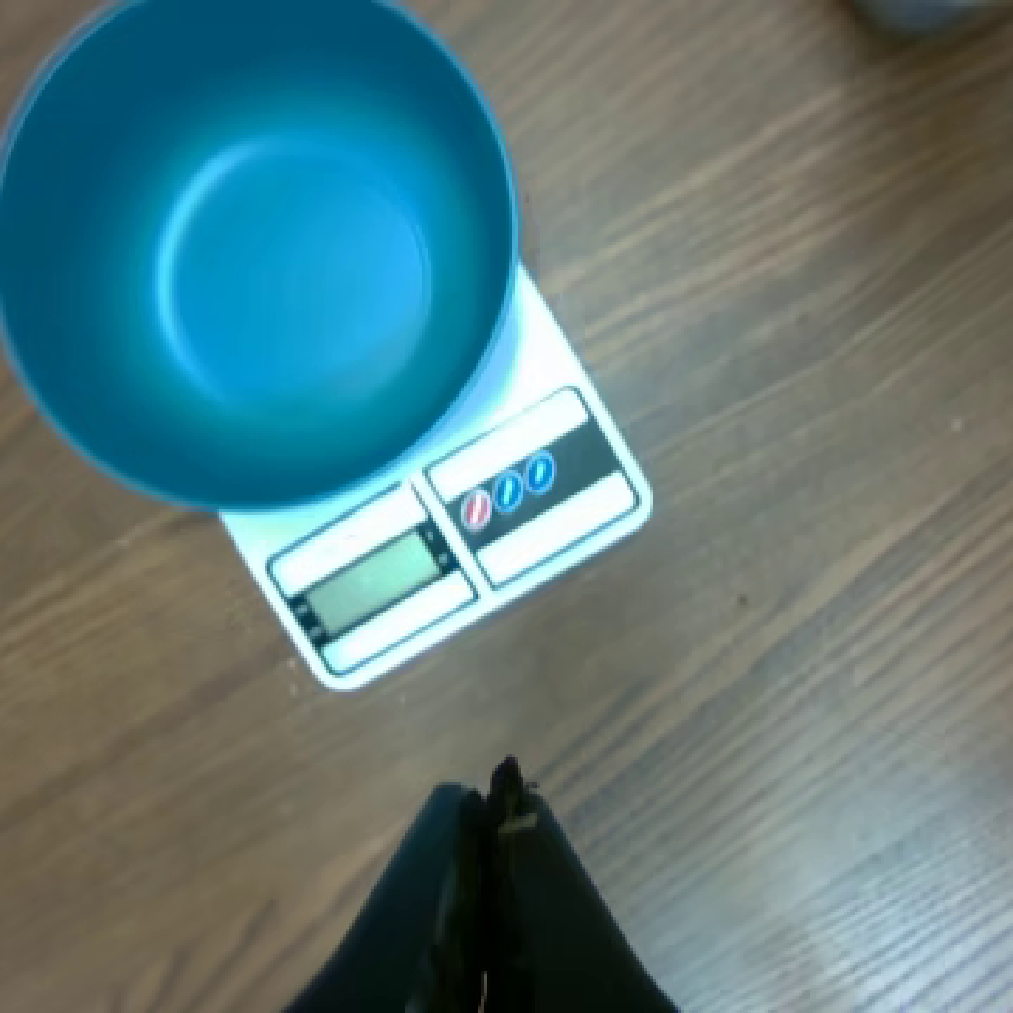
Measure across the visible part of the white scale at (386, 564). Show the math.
Actual span ≈ 15.1 cm
Opposite edges: (262, 587), (595, 391)
Span in pixels = √((595 - 262)² + (587 - 391)²) = 386 px
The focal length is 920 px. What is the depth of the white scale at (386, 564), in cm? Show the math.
Depth = focal length · actual span / span in pixels = 920 · 15.1 / 386 = 36.0 cm
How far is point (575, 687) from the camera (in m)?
0.374
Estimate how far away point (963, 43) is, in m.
0.360
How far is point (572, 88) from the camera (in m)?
0.371
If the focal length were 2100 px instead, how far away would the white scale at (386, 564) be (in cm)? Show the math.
Depth = focal length · actual span / span in pixels = 2100 · 15.1 / 386 = 82.2 cm
